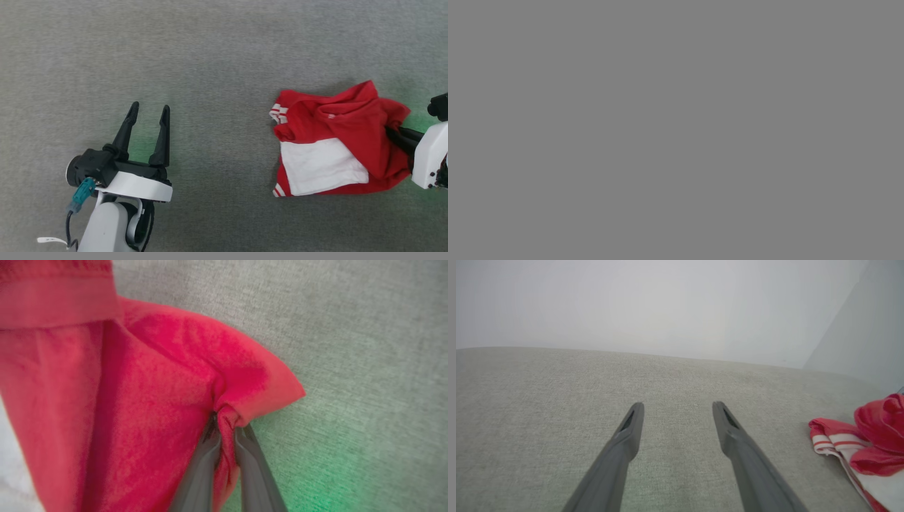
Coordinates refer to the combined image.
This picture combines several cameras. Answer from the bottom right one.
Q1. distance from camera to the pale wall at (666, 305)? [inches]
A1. Approximately 18.6 in.

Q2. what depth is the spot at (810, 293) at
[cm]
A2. I'd estimate 53.6 cm.

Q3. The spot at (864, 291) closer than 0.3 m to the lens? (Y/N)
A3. N

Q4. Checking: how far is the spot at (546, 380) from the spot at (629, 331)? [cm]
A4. I get 29.7 cm.

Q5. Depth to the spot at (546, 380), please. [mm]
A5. Approximately 228 mm.

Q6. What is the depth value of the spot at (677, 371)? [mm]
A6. Somewhere near 300 mm.

